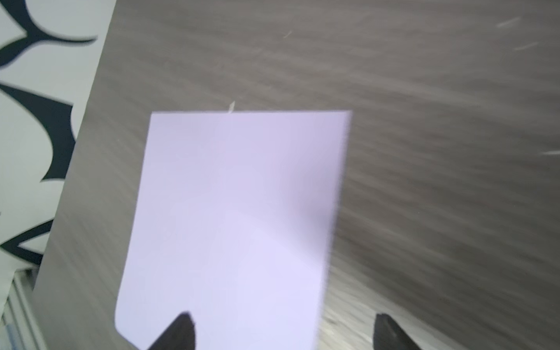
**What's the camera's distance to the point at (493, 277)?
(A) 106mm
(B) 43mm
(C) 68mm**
A

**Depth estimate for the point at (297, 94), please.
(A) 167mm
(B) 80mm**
A

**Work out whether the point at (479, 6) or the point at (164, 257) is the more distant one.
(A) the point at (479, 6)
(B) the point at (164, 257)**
B

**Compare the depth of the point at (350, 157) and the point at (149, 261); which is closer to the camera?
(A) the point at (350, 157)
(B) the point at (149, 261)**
A

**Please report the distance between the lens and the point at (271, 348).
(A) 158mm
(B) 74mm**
A

